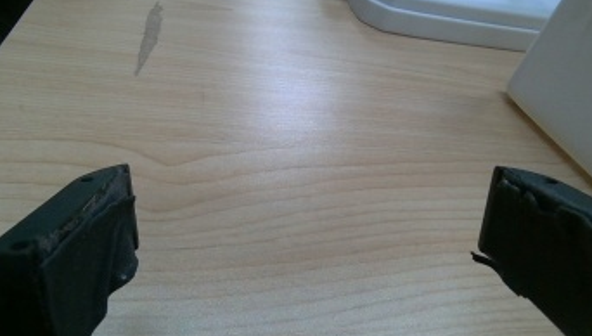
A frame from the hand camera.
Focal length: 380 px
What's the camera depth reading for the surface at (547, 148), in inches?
9.2 in
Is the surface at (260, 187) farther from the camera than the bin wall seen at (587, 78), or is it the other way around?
The bin wall seen at (587, 78)
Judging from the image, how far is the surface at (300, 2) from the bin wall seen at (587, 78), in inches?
8.1 in
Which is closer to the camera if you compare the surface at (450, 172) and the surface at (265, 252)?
The surface at (265, 252)
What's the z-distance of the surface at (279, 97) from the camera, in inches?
8.2 in
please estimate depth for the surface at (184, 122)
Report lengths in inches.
7.0 in
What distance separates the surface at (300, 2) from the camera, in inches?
12.4 in
